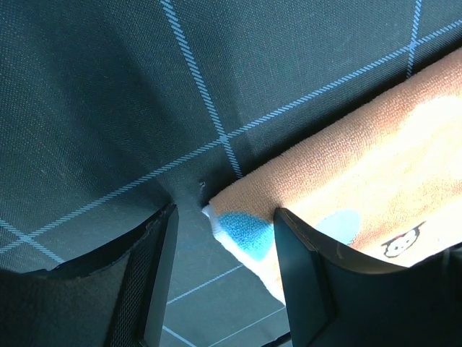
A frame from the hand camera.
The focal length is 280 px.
[INFO] the towel at pixel x=374, y=181 distance (gripper tips): 0.105 m
